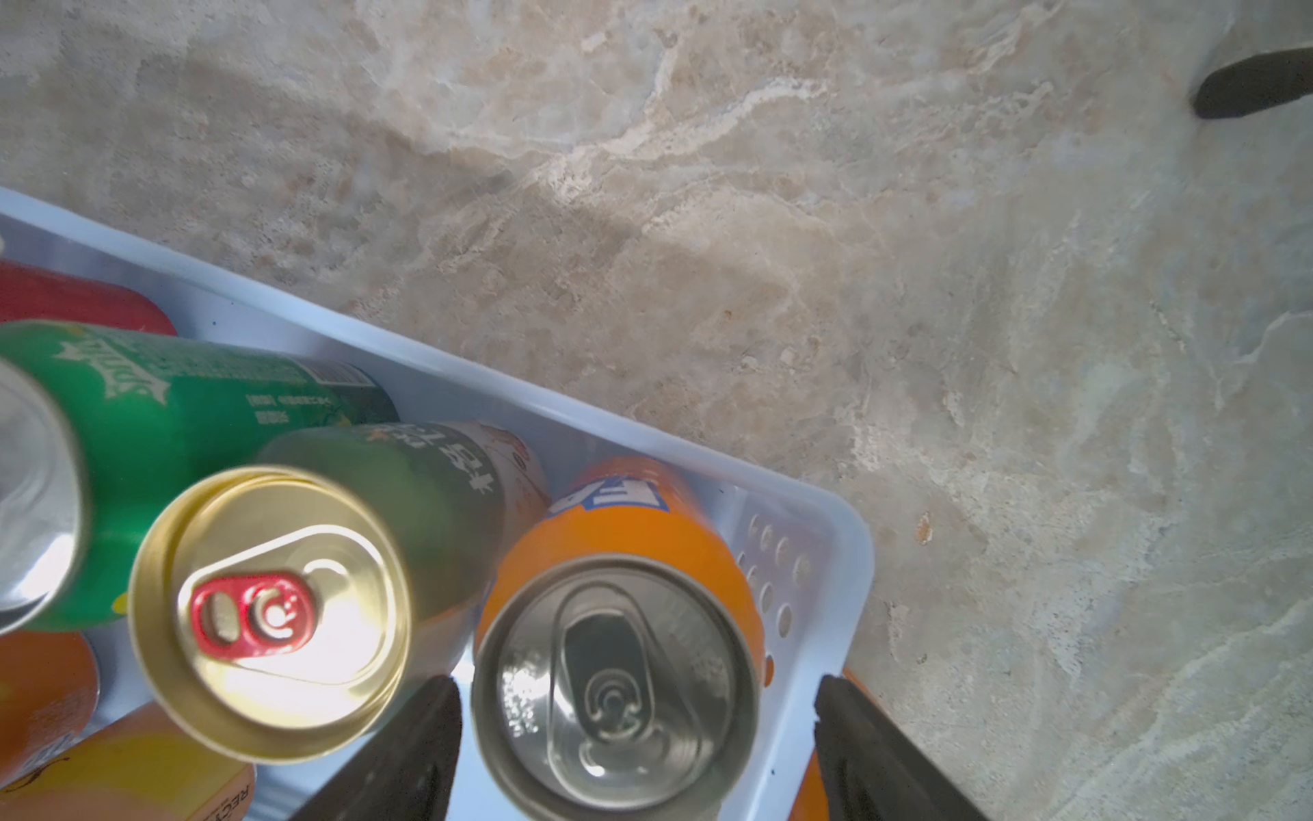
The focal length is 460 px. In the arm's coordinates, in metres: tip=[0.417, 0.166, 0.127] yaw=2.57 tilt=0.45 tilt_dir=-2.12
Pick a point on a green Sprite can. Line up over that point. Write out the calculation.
Green Sprite can: pixel (130, 412)
Where the gripper would land: (638, 698)
Gap right in the image ~ -0.108 m
Gap up in the image ~ 0.054 m
Image right, in the arm's axes = (cos(yaw), sin(yaw)) = (cos(2.57), sin(2.57)) = (-0.841, 0.541)
Image up, in the arm's axes = (-sin(yaw), cos(yaw)) = (-0.541, -0.841)
Move = gap right * image right + gap up * image up = -0.108 * (-0.841, 0.541) + 0.054 * (-0.541, -0.841) = (0.062, -0.104) m
Target = tip + move = (0.417, 0.166) + (0.062, -0.104) = (0.479, 0.062) m
Length of the move = sqrt(0.062**2 + (-0.104)**2) = 0.121 m
Lined up already (within 0.02 m)? 0.121 >= 0.02, so no
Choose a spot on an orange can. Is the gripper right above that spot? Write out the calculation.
Orange can: pixel (622, 637)
Where the gripper would land: (638, 698)
Gap right in the image ~ -0.003 m
Gap up in the image ~ 0.014 m
Image right, in the arm's axes = (cos(yaw), sin(yaw)) = (cos(2.57), sin(2.57)) = (-0.841, 0.541)
Image up, in the arm's axes = (-sin(yaw), cos(yaw)) = (-0.541, -0.841)
Move = gap right * image right + gap up * image up = -0.003 * (-0.841, 0.541) + 0.014 * (-0.541, -0.841) = (-0.005, -0.013) m
Target = tip + move = (0.417, 0.166) + (-0.005, -0.013) = (0.412, 0.153) m
Length of the move = sqrt((-0.005)**2 + (-0.013)**2) = 0.014 m
Lined up (within 0.02 m)? 0.014 < 0.02, so yes
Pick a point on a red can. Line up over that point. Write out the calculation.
Red can: pixel (116, 303)
Where the gripper would land: (638, 698)
Gap right in the image ~ -0.205 m
Gap up in the image ~ 0.097 m
Image right, in the arm's axes = (cos(yaw), sin(yaw)) = (cos(2.57), sin(2.57)) = (-0.841, 0.541)
Image up, in the arm's axes = (-sin(yaw), cos(yaw)) = (-0.541, -0.841)
Move = gap right * image right + gap up * image up = -0.205 * (-0.841, 0.541) + 0.097 * (-0.541, -0.841) = (0.120, -0.192) m
Target = tip + move = (0.417, 0.166) + (0.120, -0.192) = (0.537, -0.026) m
Length of the move = sqrt(0.120**2 + (-0.192)**2) = 0.226 m
Lined up already (within 0.02 m)? 0.226 >= 0.02, so no
